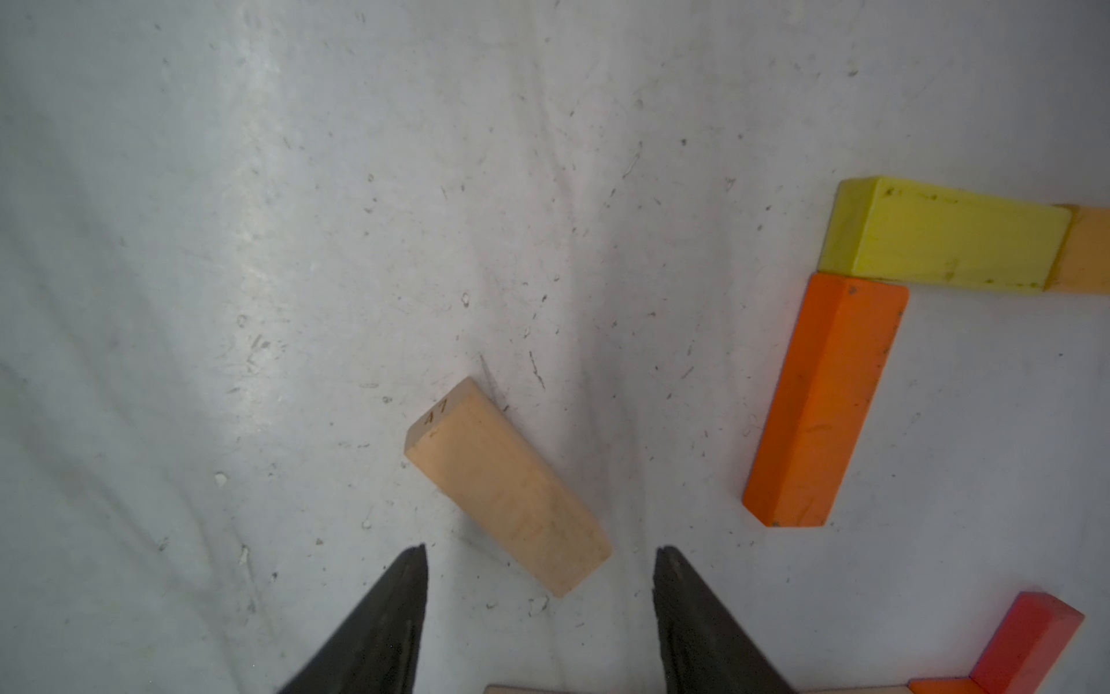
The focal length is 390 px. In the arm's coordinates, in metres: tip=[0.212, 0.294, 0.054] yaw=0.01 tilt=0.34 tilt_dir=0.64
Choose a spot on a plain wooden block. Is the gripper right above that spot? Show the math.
Plain wooden block: pixel (507, 487)
Where the gripper would land: (519, 499)
Offset right in the image ≈ -0.004 m
Offset up in the image ≈ 0.005 m
Image right, in the arm's axes = (cos(yaw), sin(yaw)) = (cos(0.01), sin(0.01)) = (1.000, 0.010)
Image up, in the arm's axes = (-sin(yaw), cos(yaw)) = (-0.010, 1.000)
Move = offset right · image right + offset up · image up = -0.004 · (1.000, 0.010) + 0.005 · (-0.010, 1.000) = (-0.004, 0.005) m
Target = tip + move = (0.212, 0.294) + (-0.004, 0.005) = (0.208, 0.299) m
Length of the move = √((-0.004)² + 0.005²) = 0.006 m
Lined up (within 0.02 m)? 0.006 < 0.02, so yes
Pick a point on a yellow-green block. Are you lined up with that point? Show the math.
Yellow-green block: pixel (943, 241)
Where the gripper would land: (519, 499)
Offset right in the image ≈ 0.144 m
Offset up in the image ≈ 0.074 m
Image right, in the arm's axes = (cos(yaw), sin(yaw)) = (cos(0.01), sin(0.01)) = (1.000, 0.010)
Image up, in the arm's axes = (-sin(yaw), cos(yaw)) = (-0.010, 1.000)
Move = offset right · image right + offset up · image up = 0.144 · (1.000, 0.010) + 0.074 · (-0.010, 1.000) = (0.143, 0.075) m
Target = tip + move = (0.212, 0.294) + (0.143, 0.075) = (0.355, 0.369) m
Length of the move = √(0.143² + 0.075²) = 0.161 m
Lined up (within 0.02 m)? 0.161 ≥ 0.02, so no
